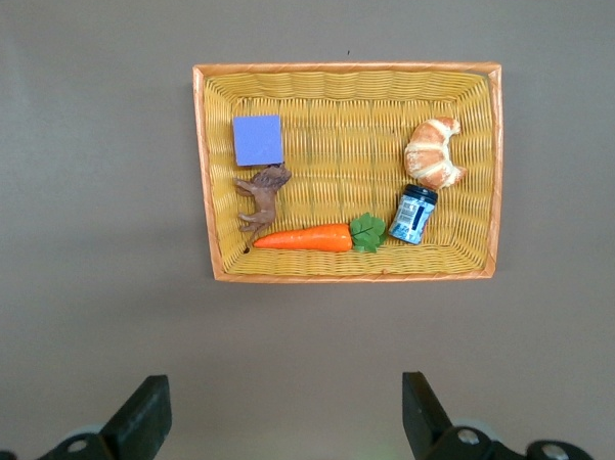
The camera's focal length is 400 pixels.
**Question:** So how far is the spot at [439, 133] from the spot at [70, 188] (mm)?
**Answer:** I get 535 millimeters.

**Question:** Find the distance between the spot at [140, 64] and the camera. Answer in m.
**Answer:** Maybe 0.558 meters.

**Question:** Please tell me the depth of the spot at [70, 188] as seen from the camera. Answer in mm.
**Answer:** The spot at [70, 188] sits about 586 millimeters away.

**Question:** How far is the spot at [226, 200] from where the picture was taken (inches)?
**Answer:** The depth is 21.8 inches.

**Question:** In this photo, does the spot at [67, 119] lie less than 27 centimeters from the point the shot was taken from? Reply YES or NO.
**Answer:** NO

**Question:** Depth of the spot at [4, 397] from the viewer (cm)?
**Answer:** Maybe 63.6 centimeters.

